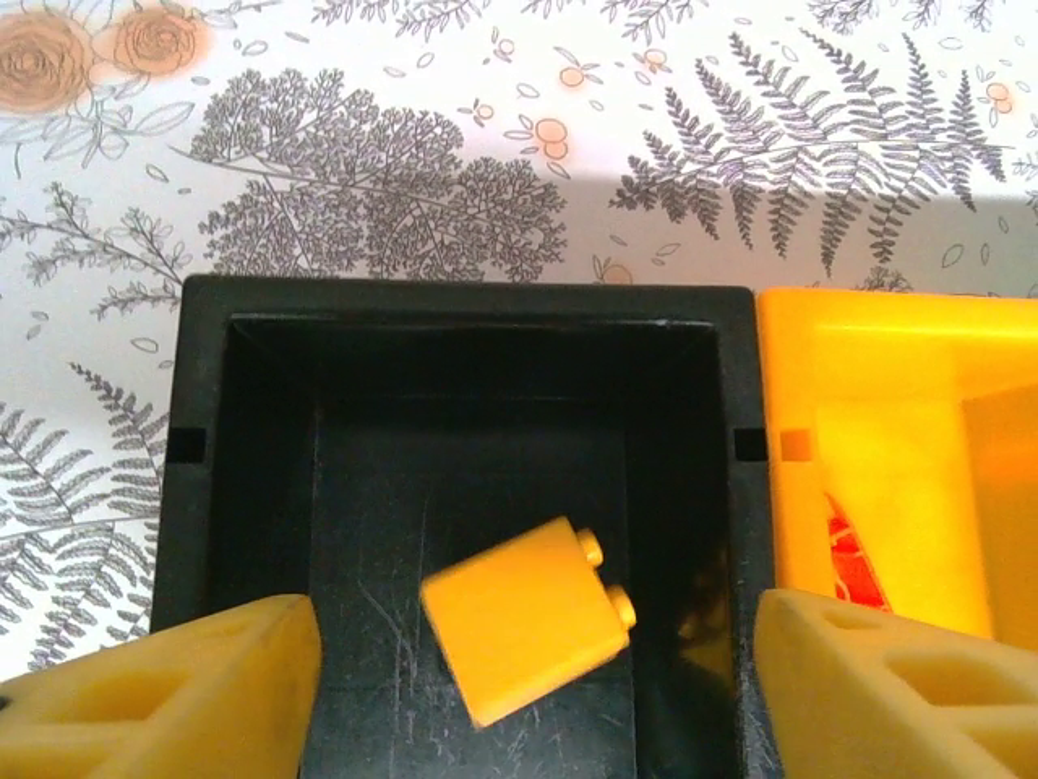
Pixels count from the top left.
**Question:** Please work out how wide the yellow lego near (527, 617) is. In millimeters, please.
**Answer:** I'd put it at 43 mm.

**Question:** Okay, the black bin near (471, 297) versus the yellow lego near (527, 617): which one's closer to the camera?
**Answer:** Looks like the black bin.

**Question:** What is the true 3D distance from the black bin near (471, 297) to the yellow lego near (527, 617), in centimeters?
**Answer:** Somewhere around 8.2 cm.

